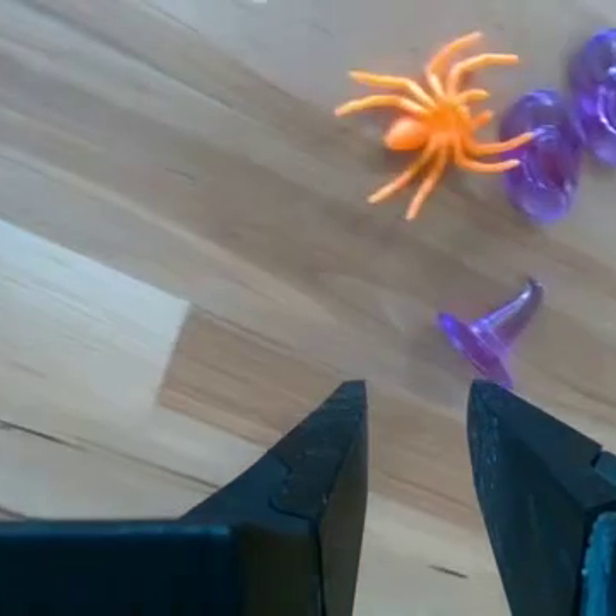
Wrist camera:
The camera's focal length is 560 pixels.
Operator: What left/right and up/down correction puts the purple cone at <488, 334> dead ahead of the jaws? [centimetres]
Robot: Adjust 1.5 cm right and 0.6 cm up.
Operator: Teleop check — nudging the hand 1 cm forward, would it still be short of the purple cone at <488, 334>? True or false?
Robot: True
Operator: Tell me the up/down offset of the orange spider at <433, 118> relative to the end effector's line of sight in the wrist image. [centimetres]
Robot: Move 5.2 cm up.
